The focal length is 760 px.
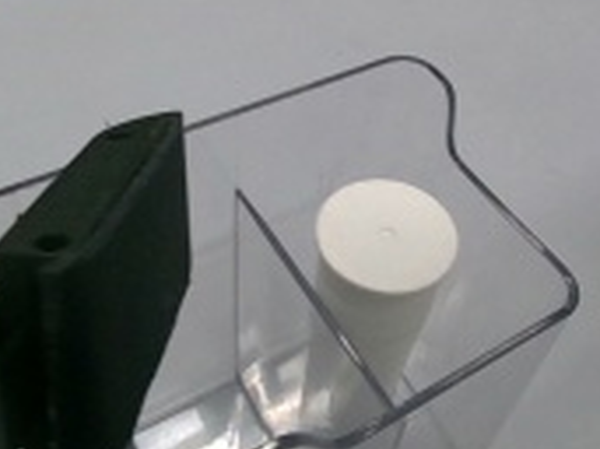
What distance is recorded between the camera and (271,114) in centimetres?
14.9

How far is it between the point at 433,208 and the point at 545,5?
0.799 feet

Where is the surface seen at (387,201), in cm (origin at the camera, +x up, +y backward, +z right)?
(0.4, -14.6, 1.7)

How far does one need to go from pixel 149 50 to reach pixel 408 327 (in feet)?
0.67

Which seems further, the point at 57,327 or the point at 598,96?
the point at 598,96

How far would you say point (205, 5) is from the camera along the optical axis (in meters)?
0.33

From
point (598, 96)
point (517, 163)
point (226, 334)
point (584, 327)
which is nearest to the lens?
point (226, 334)

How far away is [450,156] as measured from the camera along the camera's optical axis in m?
0.16

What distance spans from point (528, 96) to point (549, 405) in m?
0.14

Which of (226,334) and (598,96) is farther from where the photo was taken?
(598,96)

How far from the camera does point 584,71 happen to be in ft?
1.04

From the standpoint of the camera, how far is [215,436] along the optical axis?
0.691ft

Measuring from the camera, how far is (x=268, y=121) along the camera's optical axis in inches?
5.89

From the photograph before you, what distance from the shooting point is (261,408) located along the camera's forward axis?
0.22m

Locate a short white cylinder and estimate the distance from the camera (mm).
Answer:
(384, 268), 136 mm

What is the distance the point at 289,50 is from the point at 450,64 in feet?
0.22

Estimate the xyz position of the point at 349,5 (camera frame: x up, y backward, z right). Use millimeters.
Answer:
(99, -336, 22)

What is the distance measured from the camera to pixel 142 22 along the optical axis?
0.32 metres
